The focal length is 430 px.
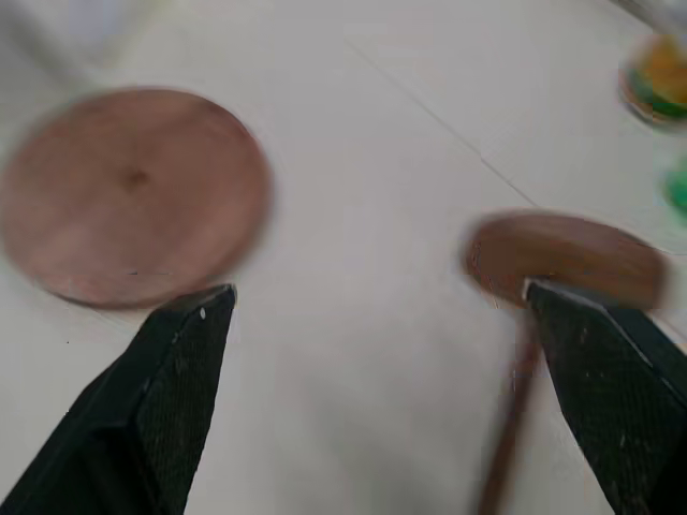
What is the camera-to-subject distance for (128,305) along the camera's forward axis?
212 mm

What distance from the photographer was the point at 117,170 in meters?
0.249

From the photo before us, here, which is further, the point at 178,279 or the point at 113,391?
the point at 178,279

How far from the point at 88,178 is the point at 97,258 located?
0.183ft

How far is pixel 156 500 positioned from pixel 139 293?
0.169m

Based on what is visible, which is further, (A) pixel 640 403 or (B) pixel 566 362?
(B) pixel 566 362

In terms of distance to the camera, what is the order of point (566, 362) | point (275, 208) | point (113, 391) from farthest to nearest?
point (275, 208), point (566, 362), point (113, 391)

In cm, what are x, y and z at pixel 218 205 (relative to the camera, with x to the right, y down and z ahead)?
(-7.0, -3.1, 24.4)

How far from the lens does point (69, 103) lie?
28.8 centimetres

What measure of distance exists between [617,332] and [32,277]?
0.248 meters

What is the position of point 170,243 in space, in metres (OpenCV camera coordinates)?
(-0.092, -0.009, 0.229)

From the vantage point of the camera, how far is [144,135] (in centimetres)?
26.3

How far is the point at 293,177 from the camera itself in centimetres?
27.7

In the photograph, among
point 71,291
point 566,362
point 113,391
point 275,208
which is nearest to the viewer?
point 113,391

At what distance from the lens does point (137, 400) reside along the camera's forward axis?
5.9 centimetres

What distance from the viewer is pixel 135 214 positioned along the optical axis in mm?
236

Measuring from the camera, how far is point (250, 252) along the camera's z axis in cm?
24.3

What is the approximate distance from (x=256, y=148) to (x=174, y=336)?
0.213 m

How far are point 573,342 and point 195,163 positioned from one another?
23.1 centimetres

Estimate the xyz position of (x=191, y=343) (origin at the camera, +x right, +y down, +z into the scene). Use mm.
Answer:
(-26, 15, 75)

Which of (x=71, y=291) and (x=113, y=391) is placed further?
(x=71, y=291)

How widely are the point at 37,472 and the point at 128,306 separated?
0.174 m

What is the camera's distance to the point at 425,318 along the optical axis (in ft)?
0.785
